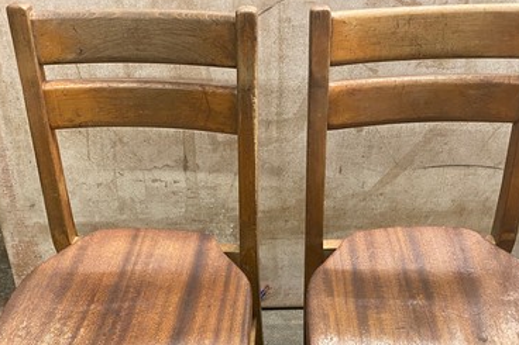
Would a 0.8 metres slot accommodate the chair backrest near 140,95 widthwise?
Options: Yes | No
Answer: Yes
